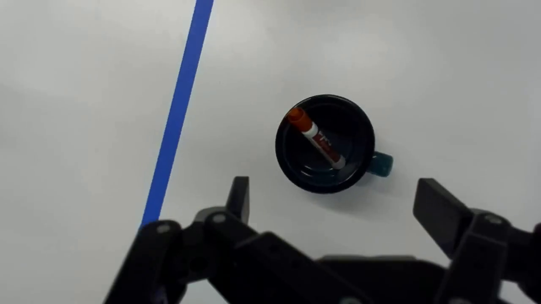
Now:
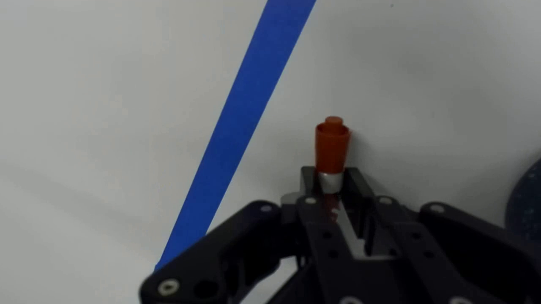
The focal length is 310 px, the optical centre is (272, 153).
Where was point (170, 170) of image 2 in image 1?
[147, 170]
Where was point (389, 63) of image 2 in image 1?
[227, 102]
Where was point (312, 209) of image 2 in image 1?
on the gripper
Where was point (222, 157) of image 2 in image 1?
[170, 157]
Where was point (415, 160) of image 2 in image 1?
[248, 137]
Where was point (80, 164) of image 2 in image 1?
[101, 180]
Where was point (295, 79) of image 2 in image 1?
[194, 115]
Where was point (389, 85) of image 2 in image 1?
[229, 110]
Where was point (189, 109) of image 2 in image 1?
[153, 138]
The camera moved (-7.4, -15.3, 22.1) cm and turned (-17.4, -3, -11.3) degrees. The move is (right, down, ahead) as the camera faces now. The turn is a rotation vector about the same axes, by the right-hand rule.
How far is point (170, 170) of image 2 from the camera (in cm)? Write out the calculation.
In image 1: (147, 170)
Lens distortion: small
With the camera's turn undone = (147, 170) rotated by (17.4, 3, 11.3) degrees = (169, 51)
Disparity in y = 51 − 170 = -119 px
Pixels from centre = 51 − 153 = -102 px
Depth = (focal length × move down − pixels from centre × move ahead) / disparity = (310 × (-15.3) − (-102) × 22.1) / (-119) = (-4743 − (-2254.2)) / (-119) = -2488.8 / (-119) = 20.9 cm
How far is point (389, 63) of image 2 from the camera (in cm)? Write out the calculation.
In image 1: (227, 102)
Lens distortion: small
With the camera's turn undone = (227, 102) rotated by (17.4, 3, 11.3) degrees = (261, -9)
Disparity in x = 261 − 389 = -128 px
Pixels from centre = 261 − 272 = -11 px
Depth = (focal length × move right − pixels from centre × move ahead) / disparity = (310 × (-7.4) − (-11) × 22.1) / (-128) = (-2294 − (-243.1)) / (-128) = -2050.9 / (-128) = 16.0 cm
